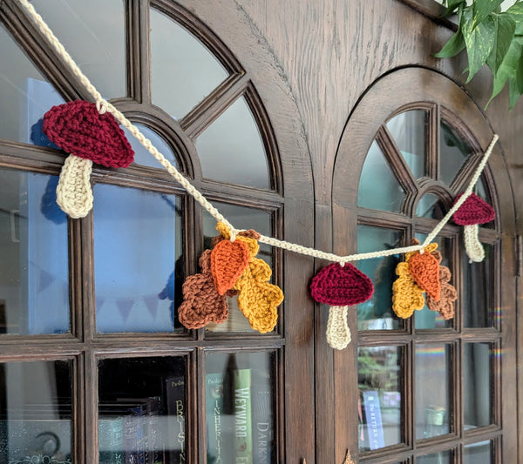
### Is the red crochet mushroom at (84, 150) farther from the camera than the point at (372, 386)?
No

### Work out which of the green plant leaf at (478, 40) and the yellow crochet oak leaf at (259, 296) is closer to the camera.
The yellow crochet oak leaf

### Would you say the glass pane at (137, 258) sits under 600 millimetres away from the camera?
No

